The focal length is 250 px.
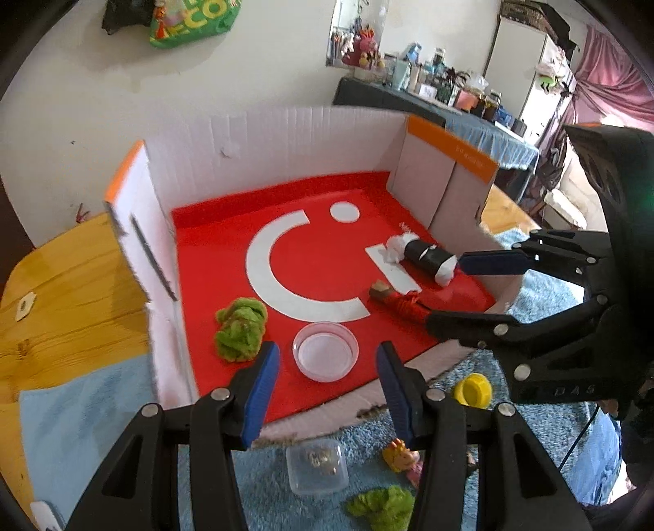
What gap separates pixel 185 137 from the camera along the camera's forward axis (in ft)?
0.568

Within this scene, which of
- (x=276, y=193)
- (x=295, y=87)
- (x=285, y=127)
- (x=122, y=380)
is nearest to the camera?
(x=122, y=380)

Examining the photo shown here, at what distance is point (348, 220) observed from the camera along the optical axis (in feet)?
0.876

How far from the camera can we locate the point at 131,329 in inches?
6.70

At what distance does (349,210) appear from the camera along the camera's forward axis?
27.8 cm

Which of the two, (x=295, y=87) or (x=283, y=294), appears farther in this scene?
(x=295, y=87)

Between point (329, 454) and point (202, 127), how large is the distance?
27.3 centimetres

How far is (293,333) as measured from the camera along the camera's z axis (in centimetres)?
18.3

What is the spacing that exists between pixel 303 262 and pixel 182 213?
0.139m

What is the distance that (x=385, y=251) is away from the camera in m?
0.247

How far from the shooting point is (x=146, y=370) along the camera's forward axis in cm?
14.7

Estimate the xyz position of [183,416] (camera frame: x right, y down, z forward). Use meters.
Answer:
(-0.048, 0.047, 0.066)

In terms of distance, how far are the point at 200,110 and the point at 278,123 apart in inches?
36.25

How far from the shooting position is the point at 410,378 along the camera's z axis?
83 millimetres

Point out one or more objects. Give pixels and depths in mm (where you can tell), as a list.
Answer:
- red-wrapped stick (403, 304): 197 mm
- wooden table (69, 286)
- clear lidded tub (317, 468)
- small figurine (403, 456): 125 mm
- yellow cap (474, 390): 158 mm
- black-and-white roll (429, 255): 222 mm

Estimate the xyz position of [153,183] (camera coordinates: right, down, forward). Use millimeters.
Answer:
(-163, -91, 186)

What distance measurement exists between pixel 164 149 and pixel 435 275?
0.276m

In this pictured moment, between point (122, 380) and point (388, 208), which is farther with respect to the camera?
point (388, 208)
